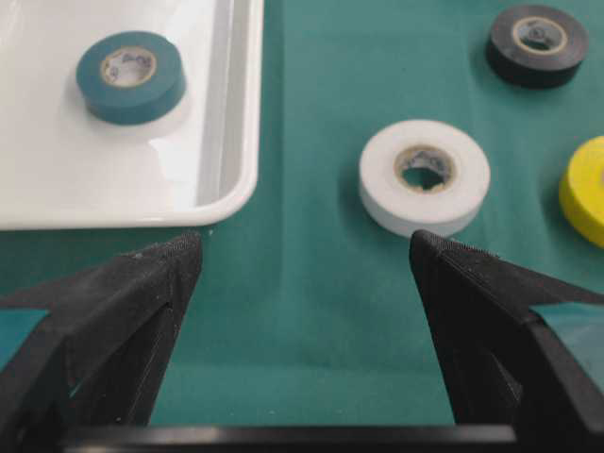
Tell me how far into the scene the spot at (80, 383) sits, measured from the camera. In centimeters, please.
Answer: 9.8 centimeters
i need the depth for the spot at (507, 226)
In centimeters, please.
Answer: 35.5 centimeters
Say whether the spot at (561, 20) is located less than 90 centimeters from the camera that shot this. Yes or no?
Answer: yes
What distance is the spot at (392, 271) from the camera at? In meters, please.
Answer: 0.341 meters
